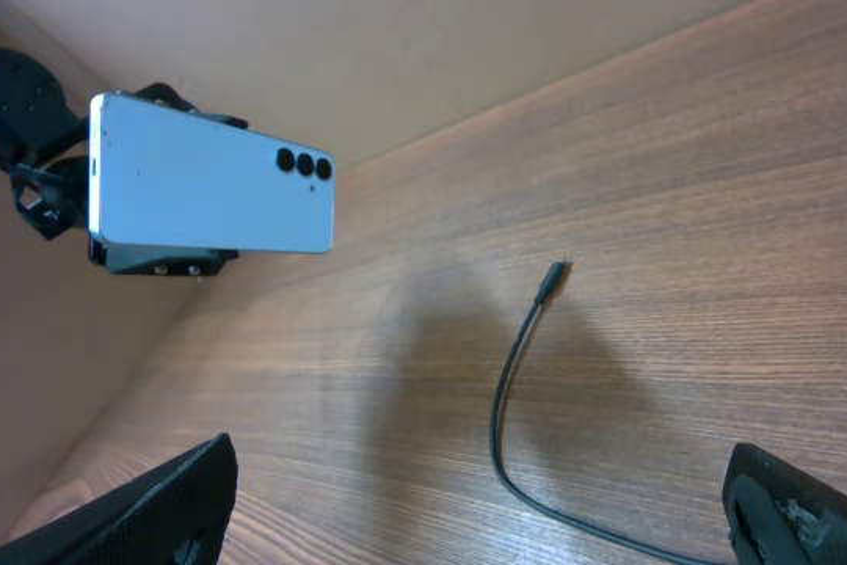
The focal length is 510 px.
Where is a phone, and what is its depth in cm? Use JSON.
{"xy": [206, 185], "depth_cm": 26.6}
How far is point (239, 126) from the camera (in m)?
0.286
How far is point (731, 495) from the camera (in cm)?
9.3
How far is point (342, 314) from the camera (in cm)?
53.2
